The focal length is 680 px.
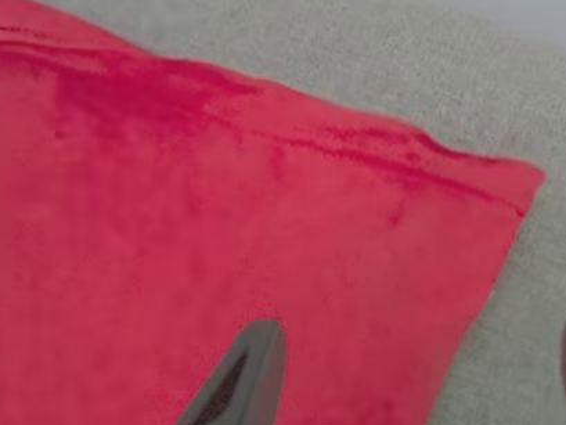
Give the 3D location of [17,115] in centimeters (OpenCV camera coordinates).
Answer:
(-8.0, -3.0, 22.8)

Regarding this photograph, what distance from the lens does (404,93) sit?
0.742 ft

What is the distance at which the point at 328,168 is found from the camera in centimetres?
21.2

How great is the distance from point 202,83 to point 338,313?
0.281 ft

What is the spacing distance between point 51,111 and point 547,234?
0.514ft

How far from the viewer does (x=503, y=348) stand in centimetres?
18.0

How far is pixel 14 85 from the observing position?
0.764 feet

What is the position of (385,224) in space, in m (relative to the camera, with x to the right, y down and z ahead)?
(0.030, 0.004, 0.201)

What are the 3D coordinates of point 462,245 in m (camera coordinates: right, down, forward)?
(0.052, 0.010, 0.195)

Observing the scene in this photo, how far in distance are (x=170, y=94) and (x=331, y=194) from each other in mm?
61

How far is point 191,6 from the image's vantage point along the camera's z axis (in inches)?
9.92

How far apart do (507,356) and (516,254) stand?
32 millimetres

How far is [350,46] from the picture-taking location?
0.24 m

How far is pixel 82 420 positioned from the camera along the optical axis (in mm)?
182

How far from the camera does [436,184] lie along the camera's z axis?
0.670 ft

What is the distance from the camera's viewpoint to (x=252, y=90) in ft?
0.72
